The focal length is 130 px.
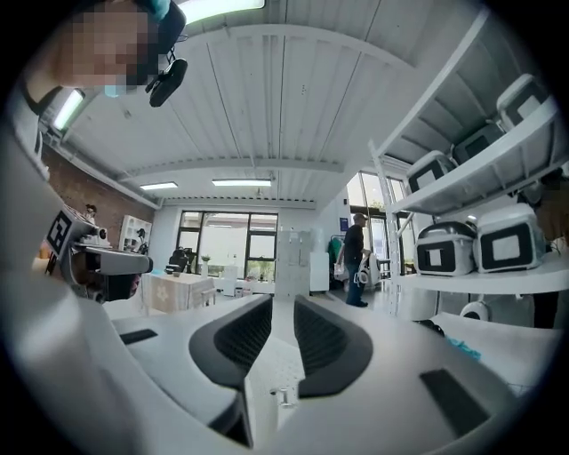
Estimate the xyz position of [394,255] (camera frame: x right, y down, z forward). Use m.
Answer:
(0.609, 0.163, 0.607)

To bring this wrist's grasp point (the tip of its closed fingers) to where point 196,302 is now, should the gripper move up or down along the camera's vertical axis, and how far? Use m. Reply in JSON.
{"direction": "down", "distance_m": 0.782}

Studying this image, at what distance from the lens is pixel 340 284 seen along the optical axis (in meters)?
3.135

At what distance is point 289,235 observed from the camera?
3289 millimetres

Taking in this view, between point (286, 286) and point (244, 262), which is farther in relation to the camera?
point (244, 262)

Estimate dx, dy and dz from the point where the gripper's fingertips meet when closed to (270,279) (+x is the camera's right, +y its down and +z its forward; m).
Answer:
(-0.354, 1.435, 3.446)

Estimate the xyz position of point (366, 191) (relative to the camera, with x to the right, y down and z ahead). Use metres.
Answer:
(2.790, -1.159, 4.014)

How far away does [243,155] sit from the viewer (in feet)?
6.808

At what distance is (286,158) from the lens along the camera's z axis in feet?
7.143

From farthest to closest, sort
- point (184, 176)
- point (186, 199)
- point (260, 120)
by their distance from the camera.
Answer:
point (186, 199) → point (184, 176) → point (260, 120)

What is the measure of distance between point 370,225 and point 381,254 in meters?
0.969

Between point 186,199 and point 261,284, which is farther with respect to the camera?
point 186,199

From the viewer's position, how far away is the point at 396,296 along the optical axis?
1.785 feet

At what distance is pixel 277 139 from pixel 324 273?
288.3 centimetres

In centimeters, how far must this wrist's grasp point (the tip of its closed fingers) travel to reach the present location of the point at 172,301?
167.9

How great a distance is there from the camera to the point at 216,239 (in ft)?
12.226

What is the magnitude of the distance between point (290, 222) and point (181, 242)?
3397 mm

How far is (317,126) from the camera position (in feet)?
5.009

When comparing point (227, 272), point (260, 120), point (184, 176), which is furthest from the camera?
point (227, 272)

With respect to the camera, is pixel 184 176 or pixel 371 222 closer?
pixel 184 176

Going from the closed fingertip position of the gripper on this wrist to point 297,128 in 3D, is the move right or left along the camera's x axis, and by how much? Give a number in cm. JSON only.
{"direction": "right", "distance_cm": 19.2}

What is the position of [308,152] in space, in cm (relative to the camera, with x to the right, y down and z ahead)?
(41.4, -121.1, 202.2)

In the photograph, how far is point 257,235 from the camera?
386.0 centimetres

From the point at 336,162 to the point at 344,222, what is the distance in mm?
1986

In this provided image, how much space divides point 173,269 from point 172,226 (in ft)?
9.134

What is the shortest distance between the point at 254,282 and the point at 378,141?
3.709 m

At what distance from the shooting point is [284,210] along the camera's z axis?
3760mm
